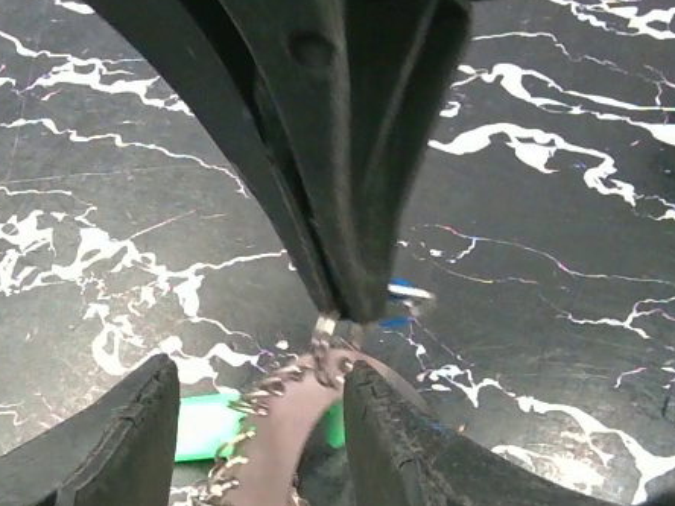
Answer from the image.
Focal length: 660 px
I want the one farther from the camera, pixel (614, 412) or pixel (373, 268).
pixel (614, 412)
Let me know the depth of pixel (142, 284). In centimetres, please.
26.4 centimeters
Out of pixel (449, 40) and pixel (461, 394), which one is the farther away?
pixel (461, 394)
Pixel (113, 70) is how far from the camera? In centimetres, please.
33.9 centimeters
